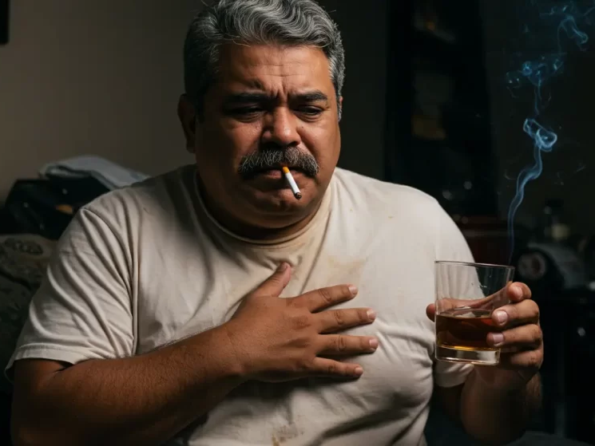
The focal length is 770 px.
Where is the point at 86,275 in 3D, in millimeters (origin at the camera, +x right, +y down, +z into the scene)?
(-375, 94, 1371)

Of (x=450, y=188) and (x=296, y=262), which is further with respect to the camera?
(x=450, y=188)

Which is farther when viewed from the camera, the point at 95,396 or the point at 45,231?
the point at 45,231

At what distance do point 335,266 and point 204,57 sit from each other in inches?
18.1

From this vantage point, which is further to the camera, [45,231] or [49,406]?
[45,231]

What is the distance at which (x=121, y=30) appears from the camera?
3.18 m

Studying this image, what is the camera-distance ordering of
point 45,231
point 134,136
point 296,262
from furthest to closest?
point 134,136, point 45,231, point 296,262

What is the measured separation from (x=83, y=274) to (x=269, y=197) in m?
0.36

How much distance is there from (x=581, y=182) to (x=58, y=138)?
6.27 feet

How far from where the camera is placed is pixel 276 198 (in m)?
1.36

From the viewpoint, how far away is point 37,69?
9.21ft

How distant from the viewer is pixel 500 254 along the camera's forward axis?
283cm

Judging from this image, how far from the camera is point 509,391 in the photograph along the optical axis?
4.51ft

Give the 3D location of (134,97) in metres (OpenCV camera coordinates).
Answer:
(-0.69, -0.53, 3.25)

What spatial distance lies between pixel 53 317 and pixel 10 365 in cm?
12

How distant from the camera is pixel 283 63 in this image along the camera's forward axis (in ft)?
4.50

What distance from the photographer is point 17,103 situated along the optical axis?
2.73 m

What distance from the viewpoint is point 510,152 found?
3024mm

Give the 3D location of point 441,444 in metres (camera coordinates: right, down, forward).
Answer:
(0.28, 0.44, 1.54)

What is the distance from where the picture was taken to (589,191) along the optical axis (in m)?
2.73

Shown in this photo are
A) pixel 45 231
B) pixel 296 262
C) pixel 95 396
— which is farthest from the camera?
pixel 45 231

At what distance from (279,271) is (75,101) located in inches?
72.7

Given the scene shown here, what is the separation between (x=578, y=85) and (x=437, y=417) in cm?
160
